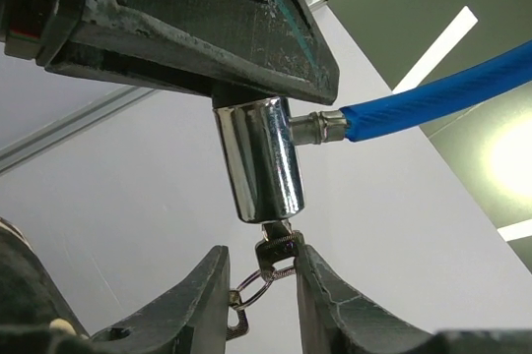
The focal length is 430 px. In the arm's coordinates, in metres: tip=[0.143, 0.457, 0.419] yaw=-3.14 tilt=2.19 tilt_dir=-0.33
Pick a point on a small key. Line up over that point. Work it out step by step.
Small key: pixel (278, 244)
Going straight down, the gripper lands at: (258, 255)
Error right in the image ≈ 0.003 m
Error up in the image ≈ -0.007 m, ignoring height (the point only appears above the landing spot because of the viewpoint)
Image right, in the arm's axes = (cos(yaw), sin(yaw)) = (cos(-3.14), sin(-3.14)) = (-1.000, -0.002)
Image up, in the arm's axes = (-sin(yaw), cos(yaw)) = (0.002, -1.000)
Move = error right × image right + error up × image up = 0.003 × (-1.000, -0.002) + (-0.007) × (0.002, -1.000) = (-0.003, 0.007) m
Target = tip + move = (0.143, 0.457) + (-0.003, 0.007) = (0.140, 0.464) m
Length of the move = √((-0.003)² + 0.007²) = 0.008 m
Lined up already (within 0.02 m)? 0.008 < 0.02, so yes
